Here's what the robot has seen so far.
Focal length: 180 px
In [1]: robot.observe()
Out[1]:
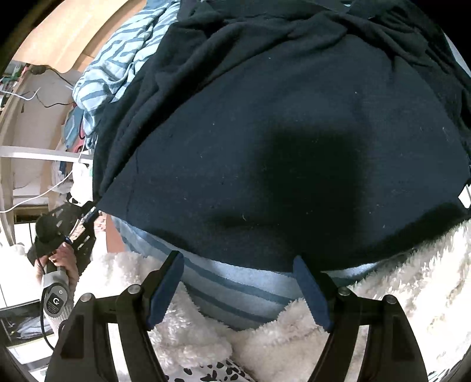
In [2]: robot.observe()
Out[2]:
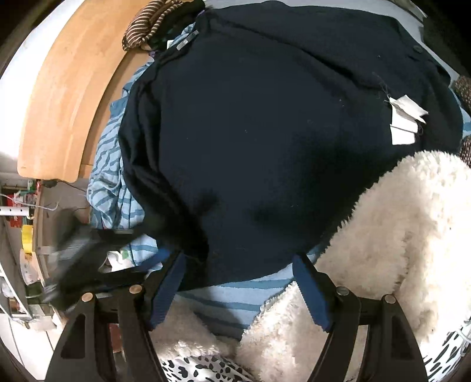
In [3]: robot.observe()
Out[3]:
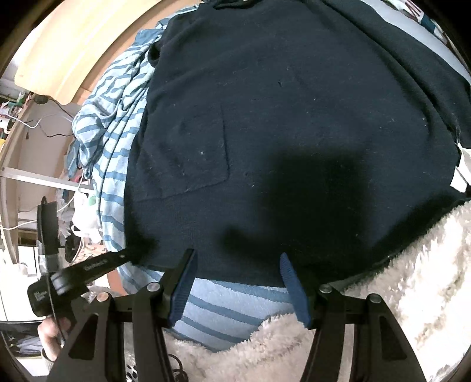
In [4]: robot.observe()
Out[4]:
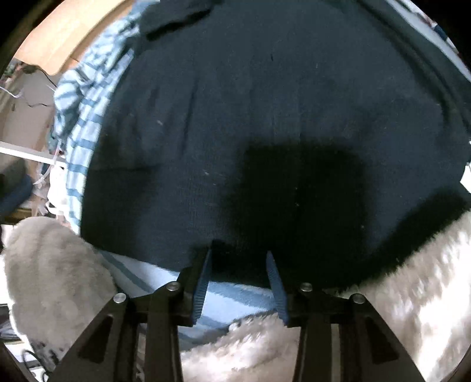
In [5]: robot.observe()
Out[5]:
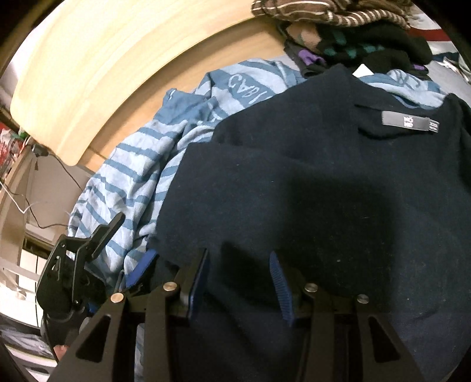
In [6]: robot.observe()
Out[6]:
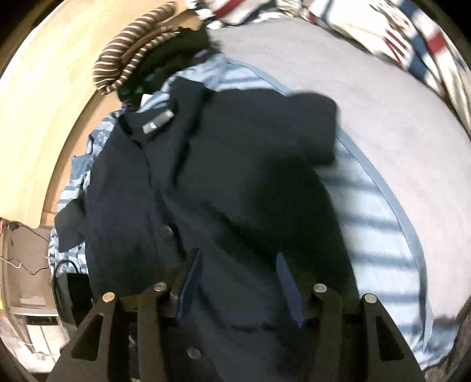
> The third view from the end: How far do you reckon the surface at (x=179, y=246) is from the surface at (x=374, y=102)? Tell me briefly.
Close to 23.5 centimetres.
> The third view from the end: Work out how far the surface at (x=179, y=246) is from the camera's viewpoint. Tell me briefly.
Roughly 16.8 centimetres from the viewpoint.
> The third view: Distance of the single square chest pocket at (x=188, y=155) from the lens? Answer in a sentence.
The camera is 20.6 centimetres from the single square chest pocket at (x=188, y=155).
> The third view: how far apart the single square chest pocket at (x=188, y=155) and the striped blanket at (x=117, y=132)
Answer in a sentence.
They're about 24.0 centimetres apart.
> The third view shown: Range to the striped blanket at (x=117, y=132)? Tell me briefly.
Looks like 30.6 centimetres.
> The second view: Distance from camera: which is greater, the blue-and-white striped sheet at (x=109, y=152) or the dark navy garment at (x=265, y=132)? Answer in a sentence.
It would be the blue-and-white striped sheet.
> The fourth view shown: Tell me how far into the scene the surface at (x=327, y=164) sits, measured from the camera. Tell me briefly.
13.1 centimetres, roughly.
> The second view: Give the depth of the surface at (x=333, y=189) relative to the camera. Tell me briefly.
Looks like 17.1 centimetres.
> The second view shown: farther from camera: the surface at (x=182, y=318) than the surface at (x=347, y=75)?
yes
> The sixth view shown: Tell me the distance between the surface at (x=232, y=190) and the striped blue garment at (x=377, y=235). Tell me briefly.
Roughly 16.7 centimetres.
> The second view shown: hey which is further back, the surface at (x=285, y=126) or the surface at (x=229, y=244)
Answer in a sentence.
The surface at (x=229, y=244) sits farther back.
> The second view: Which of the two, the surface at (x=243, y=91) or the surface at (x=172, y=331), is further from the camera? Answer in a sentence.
The surface at (x=243, y=91) sits farther back.
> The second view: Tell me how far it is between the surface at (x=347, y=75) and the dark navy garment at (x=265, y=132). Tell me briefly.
Roughly 13.7 centimetres.
